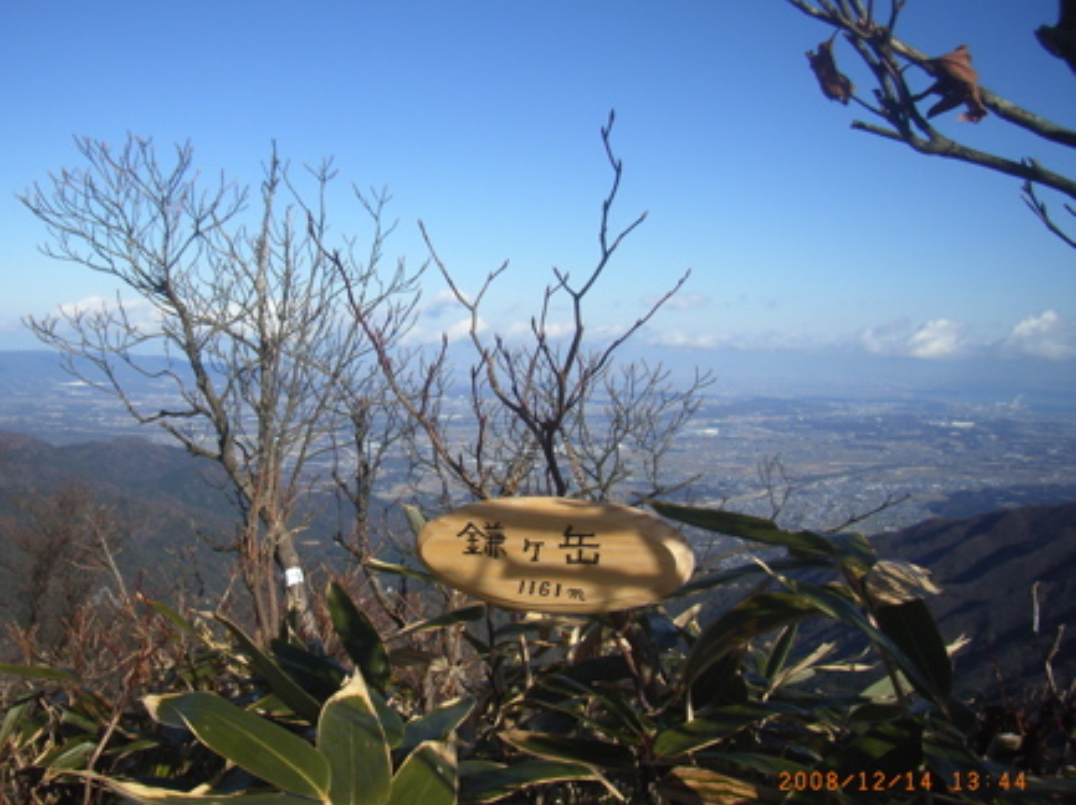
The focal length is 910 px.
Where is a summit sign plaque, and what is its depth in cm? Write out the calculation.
Position in the image: (555, 555)
Edges: (418, 545), (694, 562)
Size in the image = sqrt((694 - 418)**2 + (562 - 545)**2) = 277 px
Real size ~ 26.9 cm
Distance from the camera = focal length * real size / size in the image = 910 * 26.9 / 277 = 88.4 cm
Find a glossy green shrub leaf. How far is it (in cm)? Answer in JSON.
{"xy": [222, 801], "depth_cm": 66.0}
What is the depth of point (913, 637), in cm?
83.2
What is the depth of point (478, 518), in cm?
92.2
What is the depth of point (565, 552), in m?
0.878
